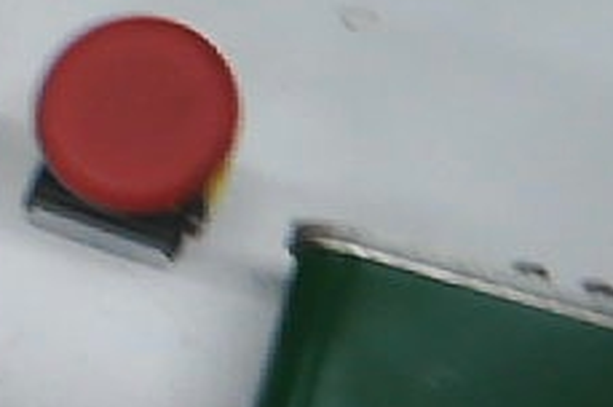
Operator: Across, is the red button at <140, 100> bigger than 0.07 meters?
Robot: no
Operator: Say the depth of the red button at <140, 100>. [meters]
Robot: The red button at <140, 100> sits about 0.239 meters away.
